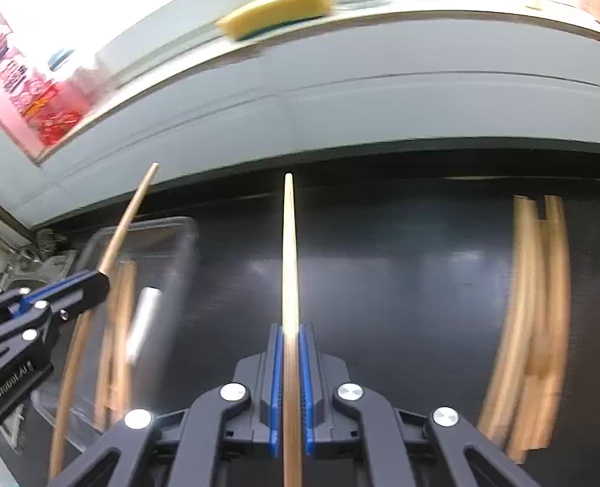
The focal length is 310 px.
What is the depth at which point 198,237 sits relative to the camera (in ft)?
1.217

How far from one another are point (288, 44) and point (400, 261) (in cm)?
21.0

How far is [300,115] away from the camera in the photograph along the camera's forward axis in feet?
0.899

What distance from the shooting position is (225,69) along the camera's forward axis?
242 mm

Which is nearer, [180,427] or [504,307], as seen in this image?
[180,427]

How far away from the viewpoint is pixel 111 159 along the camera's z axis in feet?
1.144

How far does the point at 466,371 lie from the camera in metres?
0.190

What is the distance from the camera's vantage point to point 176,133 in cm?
30.9

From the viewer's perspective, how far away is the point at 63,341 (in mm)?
311

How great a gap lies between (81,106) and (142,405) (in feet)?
1.356

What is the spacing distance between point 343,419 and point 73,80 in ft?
1.672

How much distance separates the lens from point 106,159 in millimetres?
351

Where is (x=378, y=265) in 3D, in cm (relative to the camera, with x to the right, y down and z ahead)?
(7.0, 1.9, 26.9)

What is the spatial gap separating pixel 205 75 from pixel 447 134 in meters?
0.232

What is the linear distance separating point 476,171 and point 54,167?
1.930 feet

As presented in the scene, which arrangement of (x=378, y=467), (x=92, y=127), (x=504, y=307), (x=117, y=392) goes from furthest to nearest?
(x=92, y=127), (x=117, y=392), (x=504, y=307), (x=378, y=467)

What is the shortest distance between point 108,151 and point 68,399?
326 millimetres

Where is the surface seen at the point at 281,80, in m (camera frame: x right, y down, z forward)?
(-0.015, -0.144, 0.246)

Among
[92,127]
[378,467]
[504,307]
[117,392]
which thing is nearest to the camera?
[378,467]

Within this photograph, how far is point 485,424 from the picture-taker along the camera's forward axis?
0.526ft

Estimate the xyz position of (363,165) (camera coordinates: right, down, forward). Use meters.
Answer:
(0.066, -0.082, 0.311)

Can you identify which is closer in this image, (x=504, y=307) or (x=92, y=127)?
(x=504, y=307)

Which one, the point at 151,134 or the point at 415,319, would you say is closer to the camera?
the point at 415,319
